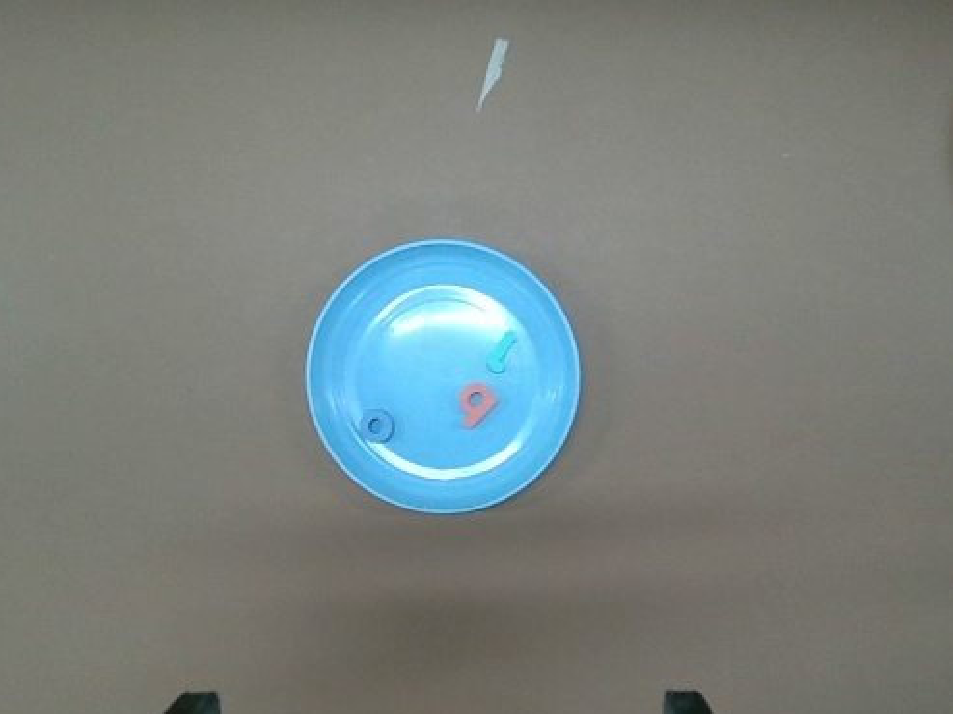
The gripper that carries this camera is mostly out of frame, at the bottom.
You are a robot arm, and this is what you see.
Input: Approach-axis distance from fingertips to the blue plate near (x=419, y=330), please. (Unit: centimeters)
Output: 40.0 centimeters.
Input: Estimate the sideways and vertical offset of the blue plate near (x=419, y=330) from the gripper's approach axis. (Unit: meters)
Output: Left by 0.044 meters, up by 0.097 meters.
